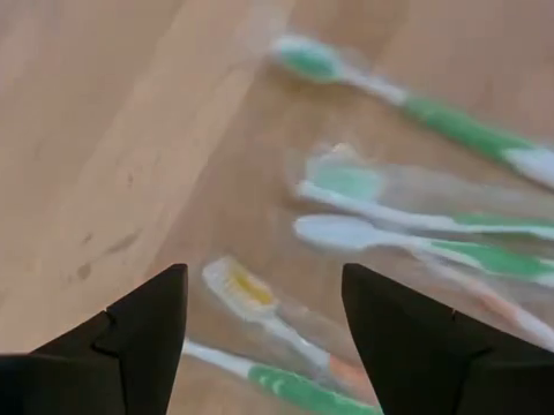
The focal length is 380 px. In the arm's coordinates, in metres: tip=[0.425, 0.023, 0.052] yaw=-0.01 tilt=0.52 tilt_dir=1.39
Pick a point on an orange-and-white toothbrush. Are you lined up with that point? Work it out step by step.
Orange-and-white toothbrush: at (238, 287)
Where the gripper would land: (241, 275)
Offset right in the picture ≈ -0.001 m
Offset up in the picture ≈ -0.005 m
Picture right, in the arm's axes = (cos(yaw), sin(yaw)) = (cos(-0.01), sin(-0.01)) = (1.000, -0.010)
Picture up, in the arm's axes = (-sin(yaw), cos(yaw)) = (0.010, 1.000)
Move = offset right · picture right + offset up · picture up = -0.001 · (1.000, -0.010) + (-0.005) · (0.010, 1.000) = (-0.001, -0.005) m
Target = tip + move = (0.425, 0.023) + (-0.001, -0.005) = (0.424, 0.018) m
Length of the move = √((-0.001)² + (-0.005)²) = 0.005 m
Lined up (within 0.02 m)? 0.005 < 0.02, so yes
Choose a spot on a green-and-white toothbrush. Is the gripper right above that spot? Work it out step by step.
Green-and-white toothbrush: at (304, 55)
Where the gripper would land: (241, 275)
Offset right in the picture ≈ 0.029 m
Offset up in the picture ≈ 0.100 m
Picture right, in the arm's axes = (cos(yaw), sin(yaw)) = (cos(-0.01), sin(-0.01)) = (1.000, -0.010)
Picture up, in the arm's axes = (-sin(yaw), cos(yaw)) = (0.010, 1.000)
Move = offset right · picture right + offset up · picture up = 0.029 · (1.000, -0.010) + 0.100 · (0.010, 1.000) = (0.030, 0.100) m
Target = tip + move = (0.425, 0.023) + (0.030, 0.100) = (0.455, 0.123) m
Length of the move = √(0.030² + 0.100²) = 0.104 m
Lined up (within 0.02 m)? 0.104 ≥ 0.02, so no
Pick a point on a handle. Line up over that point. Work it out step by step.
Handle: at (488, 140)
Where the gripper would land: (241, 275)
Offset right in the picture ≈ 0.115 m
Offset up in the picture ≈ 0.062 m
Picture right, in the arm's axes = (cos(yaw), sin(yaw)) = (cos(-0.01), sin(-0.01)) = (1.000, -0.010)
Picture up, in the arm's axes = (-sin(yaw), cos(yaw)) = (0.010, 1.000)
Move = offset right · picture right + offset up · picture up = 0.115 · (1.000, -0.010) + 0.062 · (0.010, 1.000) = (0.116, 0.061) m
Target = tip + move = (0.425, 0.023) + (0.116, 0.061) = (0.541, 0.084) m
Length of the move = √(0.116² + 0.061²) = 0.131 m
Lined up to begin with (within 0.02 m)? 0.131 ≥ 0.02, so no
